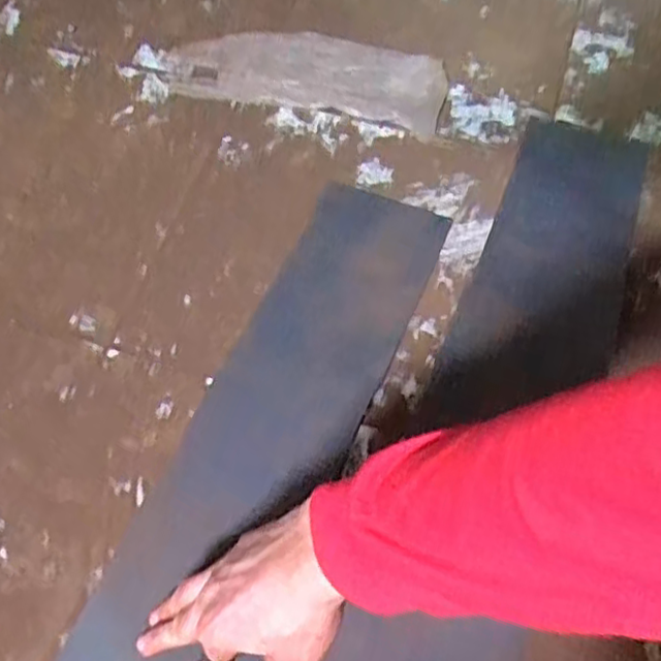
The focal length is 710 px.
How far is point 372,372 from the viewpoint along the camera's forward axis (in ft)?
1.834

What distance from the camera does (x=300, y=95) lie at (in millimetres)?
690

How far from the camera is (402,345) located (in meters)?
0.570

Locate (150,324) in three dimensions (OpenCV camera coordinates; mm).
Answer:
(-147, -5, 578)

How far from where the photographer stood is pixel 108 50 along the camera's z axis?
2.421 ft

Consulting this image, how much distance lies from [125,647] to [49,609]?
6.0cm

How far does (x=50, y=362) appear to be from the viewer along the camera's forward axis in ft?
1.849

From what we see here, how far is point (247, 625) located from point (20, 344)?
320 mm

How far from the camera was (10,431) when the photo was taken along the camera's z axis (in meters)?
0.537

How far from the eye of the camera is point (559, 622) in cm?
26.9

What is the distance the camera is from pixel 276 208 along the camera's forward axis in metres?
0.620

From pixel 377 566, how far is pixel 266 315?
0.293 meters

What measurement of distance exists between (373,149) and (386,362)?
22.7 centimetres

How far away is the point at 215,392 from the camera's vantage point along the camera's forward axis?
0.551m

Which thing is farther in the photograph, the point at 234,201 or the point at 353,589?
the point at 234,201

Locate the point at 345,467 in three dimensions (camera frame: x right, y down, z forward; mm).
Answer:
(11, 100, 520)

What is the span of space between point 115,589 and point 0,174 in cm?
39.7

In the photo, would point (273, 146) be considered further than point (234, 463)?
Yes

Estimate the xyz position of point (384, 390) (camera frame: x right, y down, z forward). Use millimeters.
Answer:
(42, 47, 550)

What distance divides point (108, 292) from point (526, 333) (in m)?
0.348

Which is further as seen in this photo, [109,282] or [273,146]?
[273,146]

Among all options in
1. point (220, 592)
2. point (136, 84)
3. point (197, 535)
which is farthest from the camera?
point (136, 84)

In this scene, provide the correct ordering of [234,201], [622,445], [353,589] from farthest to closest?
1. [234,201]
2. [353,589]
3. [622,445]
